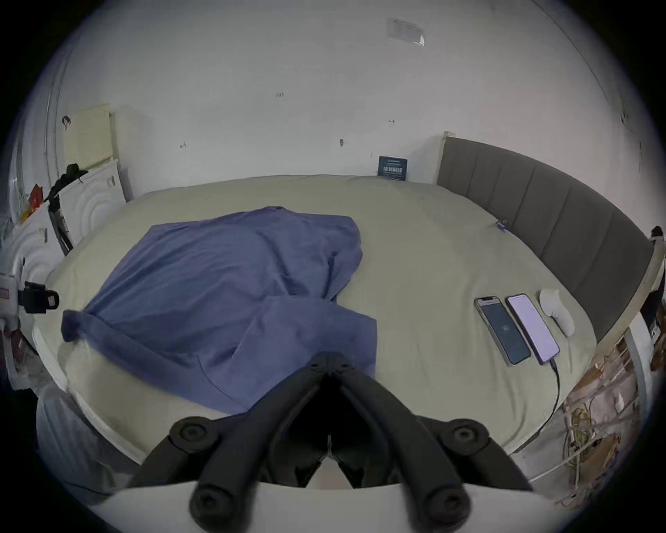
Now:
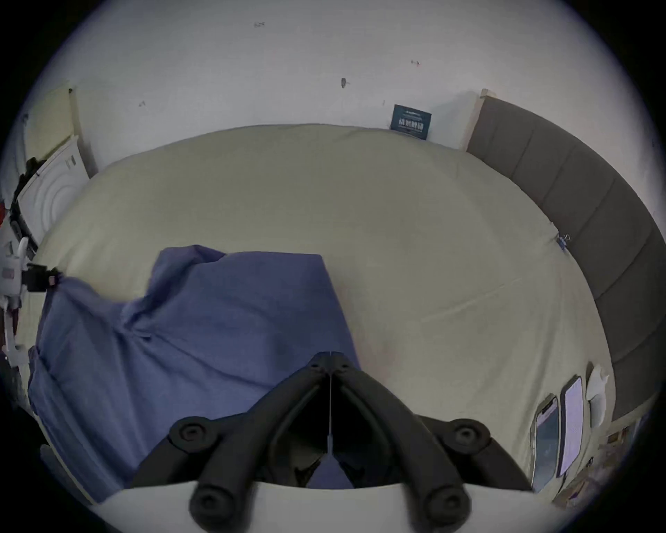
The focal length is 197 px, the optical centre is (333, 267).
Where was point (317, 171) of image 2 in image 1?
[330, 203]
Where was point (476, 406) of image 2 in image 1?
[419, 282]
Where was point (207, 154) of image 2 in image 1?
[252, 191]
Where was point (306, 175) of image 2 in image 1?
[324, 204]
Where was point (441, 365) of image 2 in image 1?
[395, 265]
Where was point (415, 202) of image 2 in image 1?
[386, 215]
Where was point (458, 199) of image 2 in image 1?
[417, 212]
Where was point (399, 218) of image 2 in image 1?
[375, 221]
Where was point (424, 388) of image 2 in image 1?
[387, 270]
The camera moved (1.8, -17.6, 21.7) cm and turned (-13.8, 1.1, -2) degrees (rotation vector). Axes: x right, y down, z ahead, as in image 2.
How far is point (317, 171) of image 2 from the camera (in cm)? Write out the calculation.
Match in image 1: (330, 203)
Lens distortion: too large to triangulate
Depth by eye ≈ 35.4 cm
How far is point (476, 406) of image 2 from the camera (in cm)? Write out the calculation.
Match in image 1: (419, 282)
Lens distortion: too large to triangulate
Depth by eye ≈ 11.8 cm
